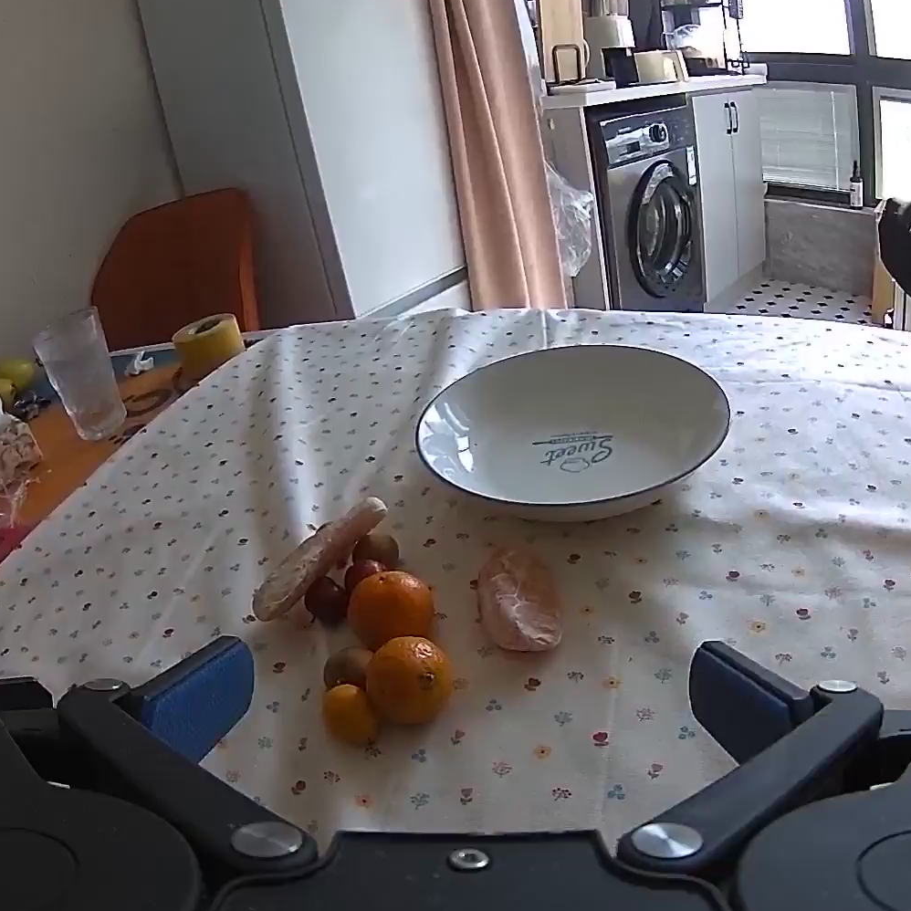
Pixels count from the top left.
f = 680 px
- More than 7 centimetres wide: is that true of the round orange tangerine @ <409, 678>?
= no
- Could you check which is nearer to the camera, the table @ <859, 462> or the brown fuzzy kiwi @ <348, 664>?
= brown fuzzy kiwi
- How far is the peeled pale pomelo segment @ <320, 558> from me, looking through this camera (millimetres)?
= 359
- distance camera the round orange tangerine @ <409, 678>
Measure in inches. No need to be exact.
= 11
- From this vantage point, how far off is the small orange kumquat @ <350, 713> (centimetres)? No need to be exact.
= 29
